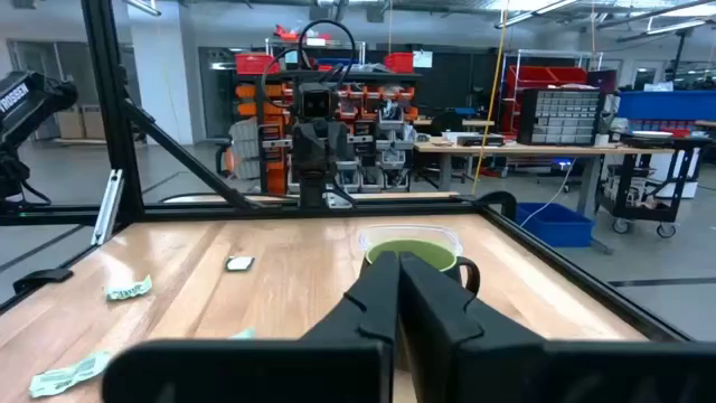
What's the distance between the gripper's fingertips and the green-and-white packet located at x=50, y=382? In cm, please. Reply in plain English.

The green-and-white packet located at x=50, y=382 is located 37.8 cm from the end effector's fingertips.

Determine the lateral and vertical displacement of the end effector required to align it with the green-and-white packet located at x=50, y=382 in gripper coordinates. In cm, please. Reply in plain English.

To line the gripper up with the green-and-white packet located at x=50, y=382 in its own frame, it should move 28.3 cm left and 20.4 cm down.

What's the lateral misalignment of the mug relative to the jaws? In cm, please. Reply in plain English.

The lateral offset of the mug from the gripper fingertips is 6.1 cm right.

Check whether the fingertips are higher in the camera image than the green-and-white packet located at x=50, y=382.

Yes.

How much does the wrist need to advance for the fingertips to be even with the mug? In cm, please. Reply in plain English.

Ignoring sideways offset, the mug is ahead of the fingertips along the gripper's pointing direction by 22.8 cm.

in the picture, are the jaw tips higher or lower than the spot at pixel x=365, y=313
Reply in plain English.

The jaw tips are higher in the picture.

